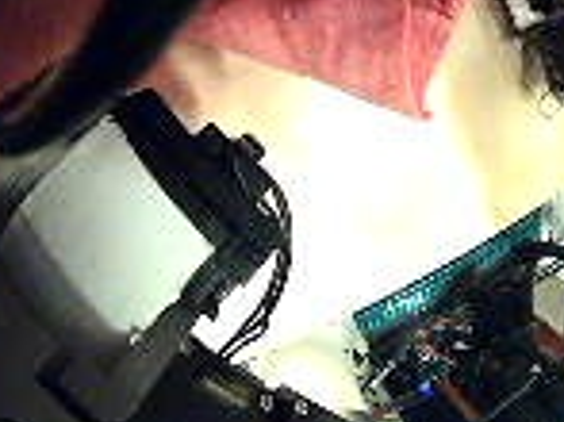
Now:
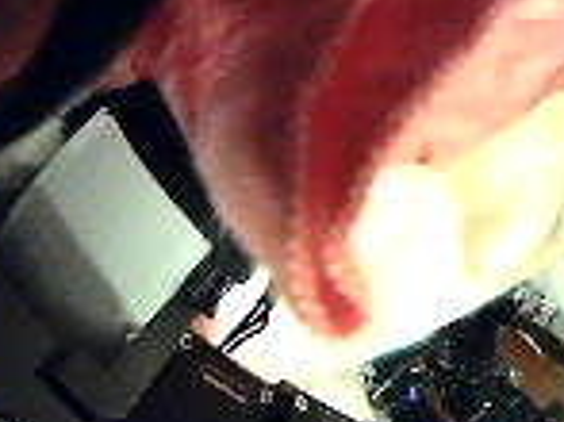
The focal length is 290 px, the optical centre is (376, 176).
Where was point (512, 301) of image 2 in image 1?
[536, 245]
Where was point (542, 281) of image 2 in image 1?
out of view
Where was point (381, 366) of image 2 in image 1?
[376, 339]
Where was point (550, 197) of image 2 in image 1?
out of view
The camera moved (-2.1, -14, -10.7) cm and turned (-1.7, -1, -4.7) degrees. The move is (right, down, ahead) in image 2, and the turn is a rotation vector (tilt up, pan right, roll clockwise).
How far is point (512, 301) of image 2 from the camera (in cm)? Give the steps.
Match in image 1: (536, 245)
Lens distortion: too large to triangulate
Depth by eye ≈ 53.9 cm
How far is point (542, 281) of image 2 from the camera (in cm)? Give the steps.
Match in image 1: out of view, so can't triangulate
Depth by eye ≈ 48.3 cm
